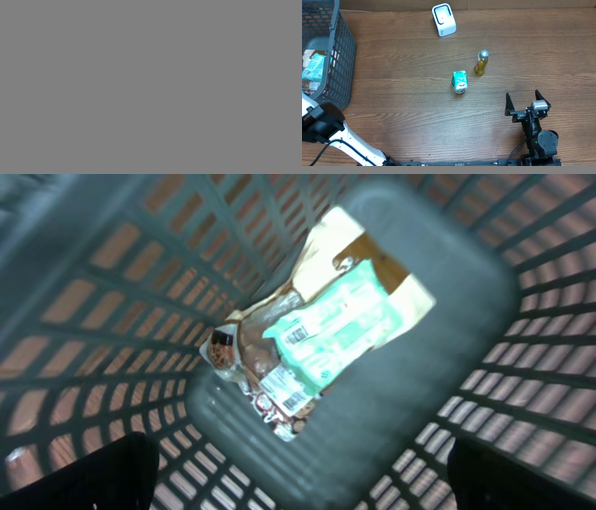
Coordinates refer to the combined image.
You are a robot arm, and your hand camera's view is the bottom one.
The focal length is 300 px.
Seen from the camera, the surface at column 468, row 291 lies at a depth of 13 in.
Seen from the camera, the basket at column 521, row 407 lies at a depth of 9 in.
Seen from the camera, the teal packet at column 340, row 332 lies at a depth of 11 in.
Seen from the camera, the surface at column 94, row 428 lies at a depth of 9 in.
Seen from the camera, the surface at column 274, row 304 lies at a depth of 12 in.
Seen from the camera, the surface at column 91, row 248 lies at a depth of 6 in.
